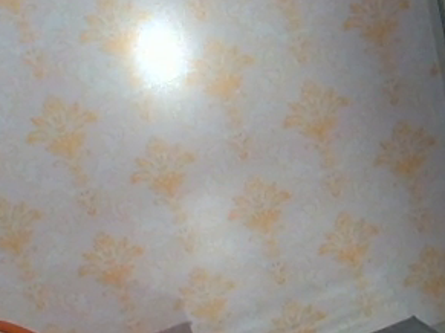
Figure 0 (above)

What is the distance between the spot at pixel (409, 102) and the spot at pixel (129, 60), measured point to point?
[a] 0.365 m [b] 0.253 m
b
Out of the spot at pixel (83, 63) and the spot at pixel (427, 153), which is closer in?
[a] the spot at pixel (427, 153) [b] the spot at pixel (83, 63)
b
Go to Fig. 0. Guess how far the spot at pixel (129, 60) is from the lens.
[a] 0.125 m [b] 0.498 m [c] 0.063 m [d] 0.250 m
b
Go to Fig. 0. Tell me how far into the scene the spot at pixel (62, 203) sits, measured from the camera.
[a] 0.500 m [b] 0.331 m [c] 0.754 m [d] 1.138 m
a
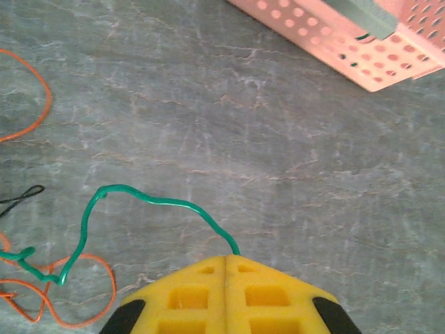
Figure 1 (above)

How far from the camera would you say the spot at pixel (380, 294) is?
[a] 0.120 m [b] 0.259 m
b
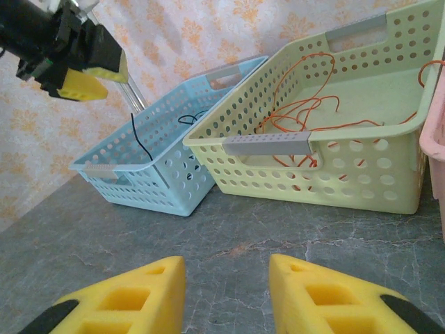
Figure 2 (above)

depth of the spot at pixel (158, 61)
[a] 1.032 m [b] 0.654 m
b
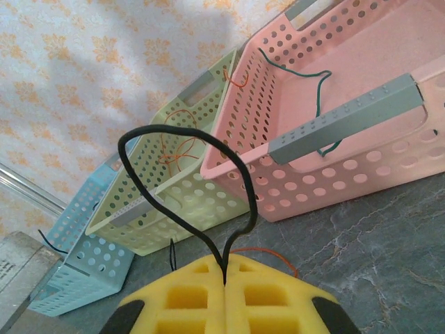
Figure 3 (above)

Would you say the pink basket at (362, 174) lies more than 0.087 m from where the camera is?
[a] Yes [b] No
a
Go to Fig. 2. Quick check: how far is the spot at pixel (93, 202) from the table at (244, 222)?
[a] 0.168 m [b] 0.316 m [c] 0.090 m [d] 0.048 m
b
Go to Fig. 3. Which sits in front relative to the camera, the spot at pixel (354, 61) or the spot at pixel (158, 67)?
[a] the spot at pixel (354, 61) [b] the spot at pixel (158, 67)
a
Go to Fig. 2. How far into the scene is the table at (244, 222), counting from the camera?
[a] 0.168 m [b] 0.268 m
b
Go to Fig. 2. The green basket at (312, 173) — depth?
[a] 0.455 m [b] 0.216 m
b
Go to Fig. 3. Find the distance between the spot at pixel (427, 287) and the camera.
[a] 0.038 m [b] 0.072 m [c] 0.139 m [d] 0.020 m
c
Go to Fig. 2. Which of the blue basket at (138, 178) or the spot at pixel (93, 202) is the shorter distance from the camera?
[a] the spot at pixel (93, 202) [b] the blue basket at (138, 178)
b
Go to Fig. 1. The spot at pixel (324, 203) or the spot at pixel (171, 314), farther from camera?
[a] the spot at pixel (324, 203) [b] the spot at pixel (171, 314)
a
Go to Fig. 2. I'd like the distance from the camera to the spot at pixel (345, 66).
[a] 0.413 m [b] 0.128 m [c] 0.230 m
a
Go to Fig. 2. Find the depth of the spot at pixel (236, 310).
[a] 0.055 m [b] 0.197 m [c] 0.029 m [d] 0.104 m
b
